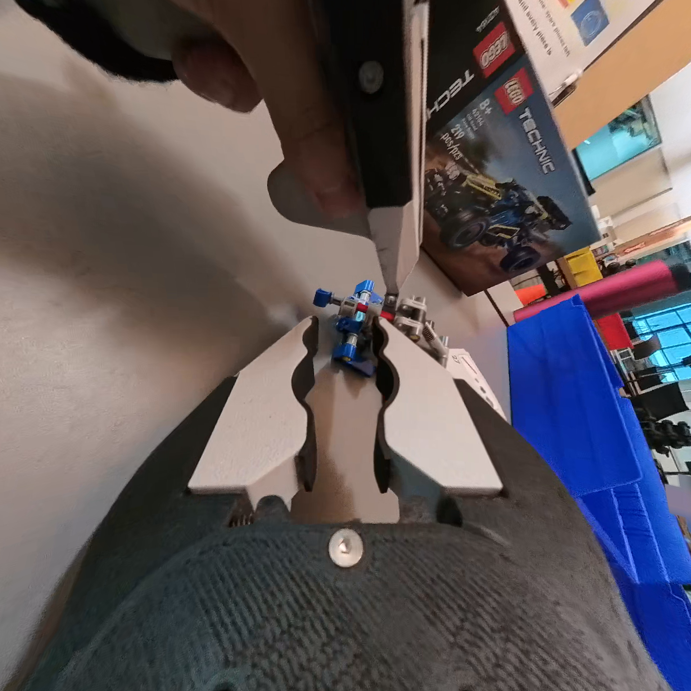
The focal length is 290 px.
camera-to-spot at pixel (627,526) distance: 14.4 inches
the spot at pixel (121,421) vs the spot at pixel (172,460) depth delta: 1.3 inches
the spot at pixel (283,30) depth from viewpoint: 2.6 inches
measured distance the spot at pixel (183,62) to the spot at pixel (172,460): 4.5 inches
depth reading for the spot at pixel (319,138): 3.3 inches
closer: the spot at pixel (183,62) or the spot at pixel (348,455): The spot at pixel (183,62)
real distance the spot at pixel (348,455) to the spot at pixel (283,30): 6.6 inches
